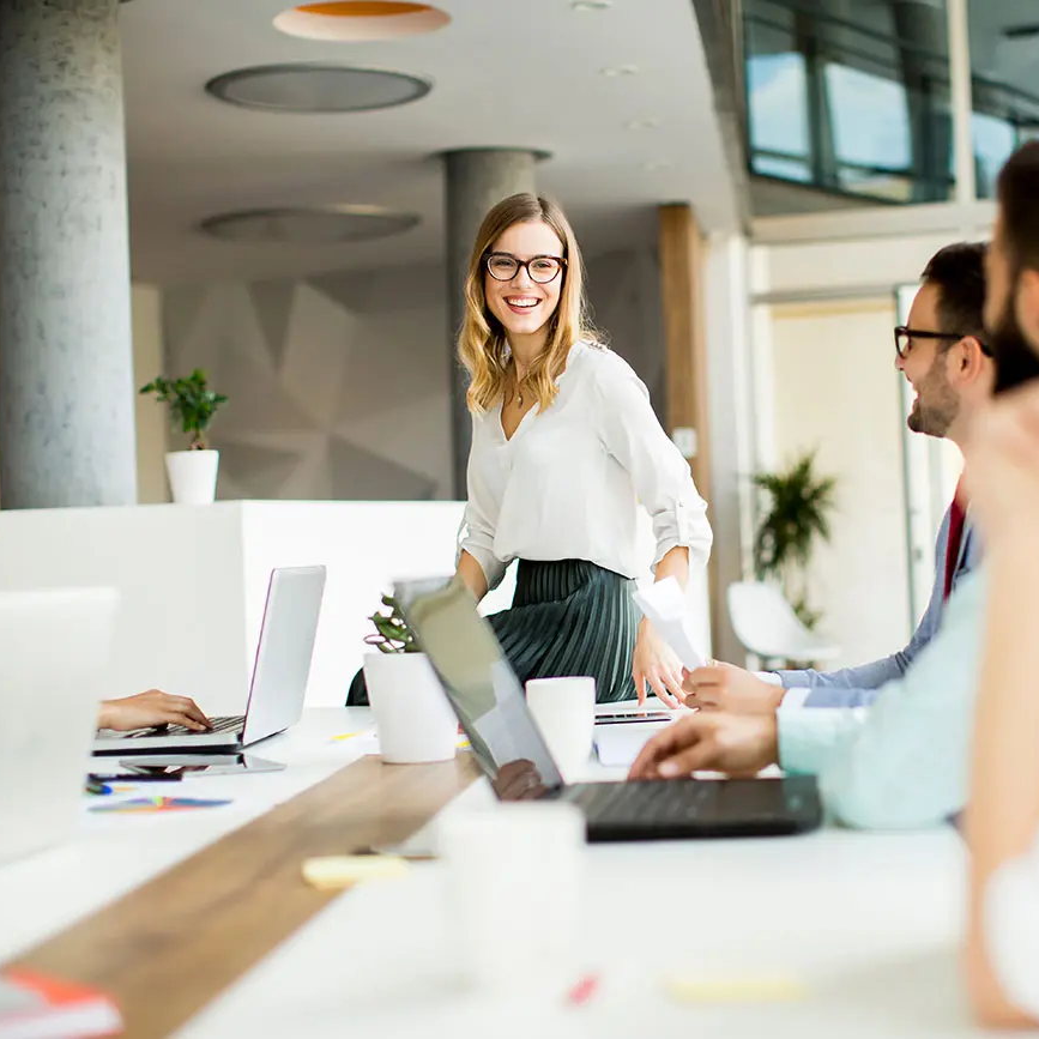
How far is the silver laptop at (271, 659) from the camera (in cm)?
207.4
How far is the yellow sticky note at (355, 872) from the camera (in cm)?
124.5
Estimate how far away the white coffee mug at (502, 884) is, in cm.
88.6
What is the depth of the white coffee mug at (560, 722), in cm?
172.8
